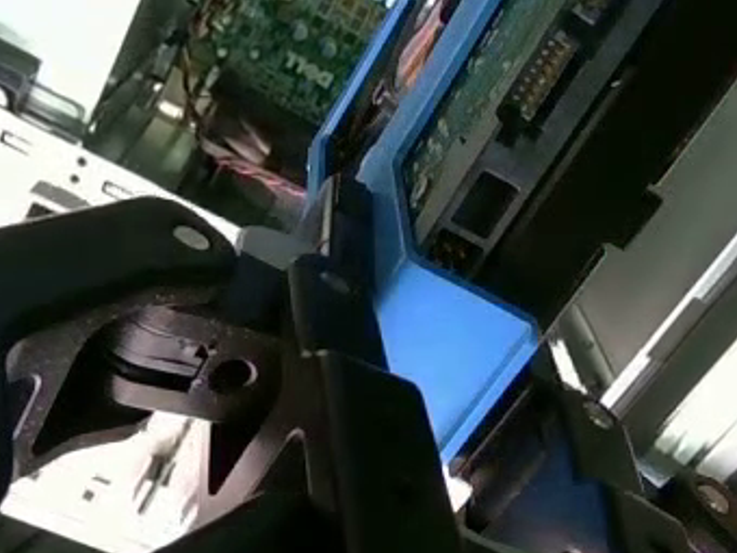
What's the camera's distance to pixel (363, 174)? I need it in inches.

About 6.8 in.

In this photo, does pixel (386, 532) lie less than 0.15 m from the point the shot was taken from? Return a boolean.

True

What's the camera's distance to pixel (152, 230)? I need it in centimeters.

About 10.7 cm.

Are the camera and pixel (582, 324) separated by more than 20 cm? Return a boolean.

True

